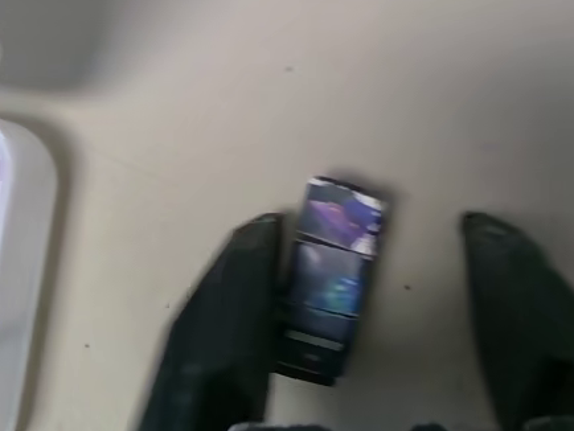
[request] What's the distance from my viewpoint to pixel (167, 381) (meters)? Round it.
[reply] 0.08 meters from the camera.
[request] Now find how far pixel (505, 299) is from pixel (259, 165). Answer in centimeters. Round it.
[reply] Around 6 centimeters, point to point.
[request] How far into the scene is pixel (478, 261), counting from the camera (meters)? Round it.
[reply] I'd estimate 0.10 meters.
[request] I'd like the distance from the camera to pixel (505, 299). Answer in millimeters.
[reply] It's 91 millimeters away.
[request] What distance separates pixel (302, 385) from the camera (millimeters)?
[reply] Depth: 122 millimeters.
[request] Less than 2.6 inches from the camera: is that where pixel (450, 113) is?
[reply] no
